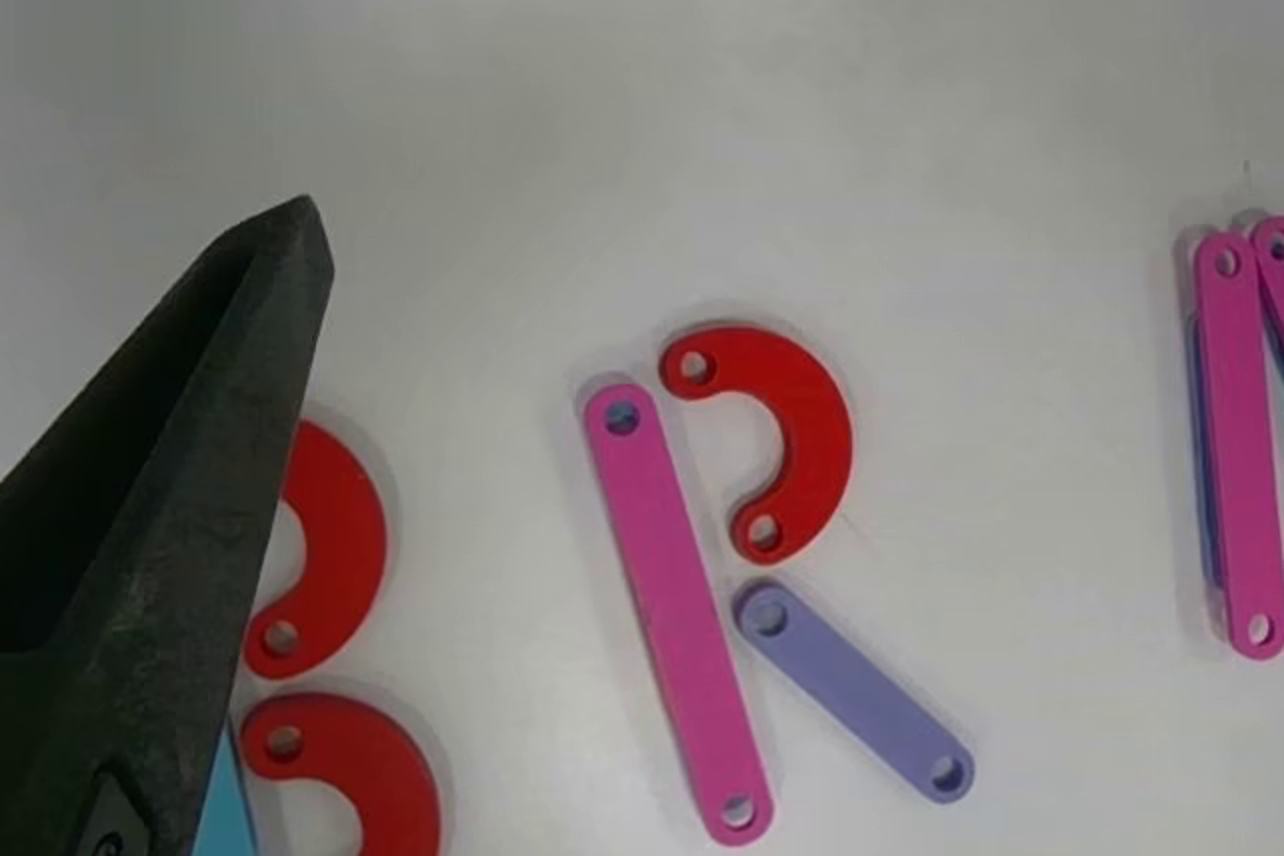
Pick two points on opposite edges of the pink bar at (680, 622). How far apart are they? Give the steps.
Actual size ≈ 13.3 cm
Edge pixels: (610, 384), (746, 842)
Size in the image = √((746 − 610)² + (842 − 384)²) = 478 px
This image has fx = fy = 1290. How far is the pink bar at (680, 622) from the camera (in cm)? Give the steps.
Depth = focal length × actual size ÷ size in the image = 1290 × 13.3 ÷ 478 = 35.9 cm
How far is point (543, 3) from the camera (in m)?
0.36
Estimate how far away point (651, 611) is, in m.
0.35
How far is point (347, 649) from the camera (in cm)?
34.2
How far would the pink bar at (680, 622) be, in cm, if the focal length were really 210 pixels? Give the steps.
Depth = focal length × actual size ÷ size in the image = 210 × 13.3 ÷ 478 = 5.8 cm
